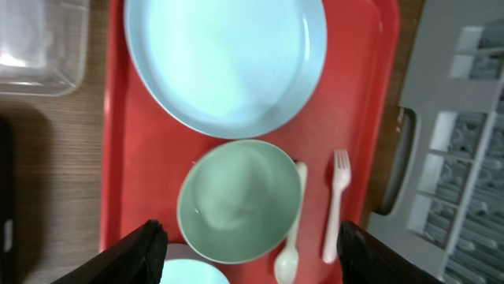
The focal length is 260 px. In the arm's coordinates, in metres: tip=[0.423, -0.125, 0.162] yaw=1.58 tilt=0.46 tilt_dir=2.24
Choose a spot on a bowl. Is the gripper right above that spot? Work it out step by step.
Bowl: pixel (239, 208)
Spot straight below the gripper: (189, 148)
Offset right in the picture ≈ 0.051 m
Offset up in the picture ≈ -0.071 m
Picture right, in the arm's axes = (cos(yaw), sin(yaw)) = (cos(1.58), sin(1.58)) = (-0.009, 1.000)
Picture up, in the arm's axes = (-sin(yaw), cos(yaw)) = (-1.000, -0.009)
Move = offset right × picture right + offset up × picture up = 0.051 × (-0.009, 1.000) + (-0.071) × (-1.000, -0.009) = (0.071, 0.052) m
Goal = tip + move = (0.423, -0.125) + (0.071, 0.052) = (0.494, -0.073) m
Length of the move = √(0.071² + 0.052²) = 0.088 m
Lined up (within 0.02 m)? 0.088 ≥ 0.02, so no
